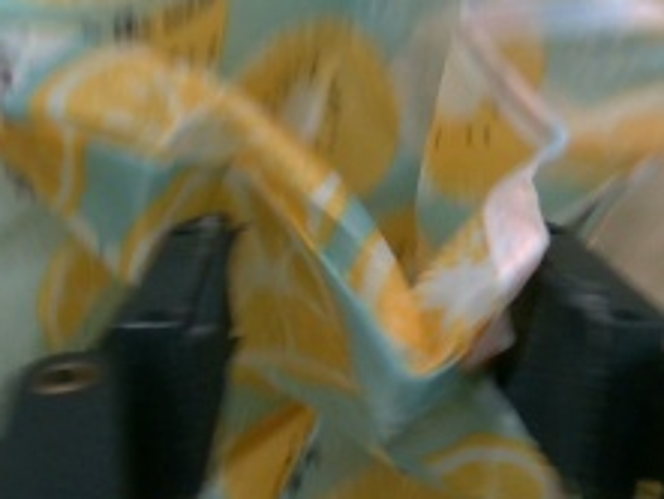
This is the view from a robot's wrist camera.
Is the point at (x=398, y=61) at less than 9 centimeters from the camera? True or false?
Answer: false
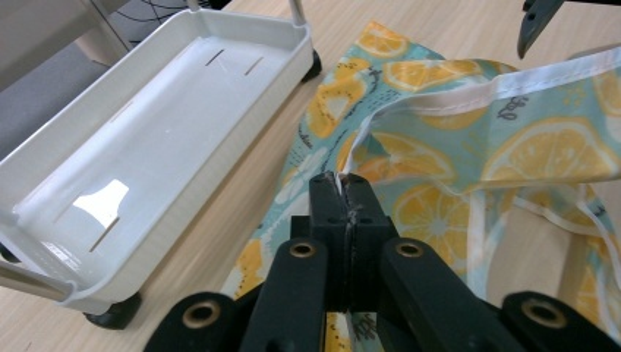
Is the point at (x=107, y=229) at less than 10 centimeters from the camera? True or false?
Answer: false
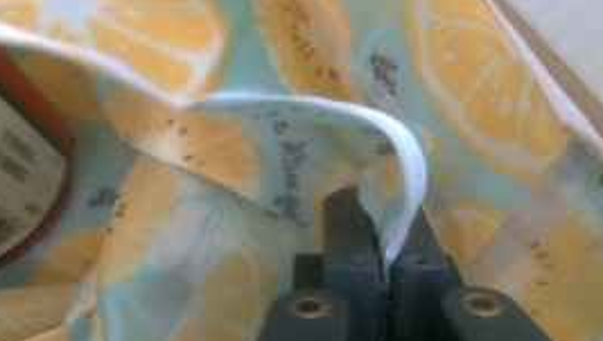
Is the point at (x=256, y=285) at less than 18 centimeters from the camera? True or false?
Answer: true
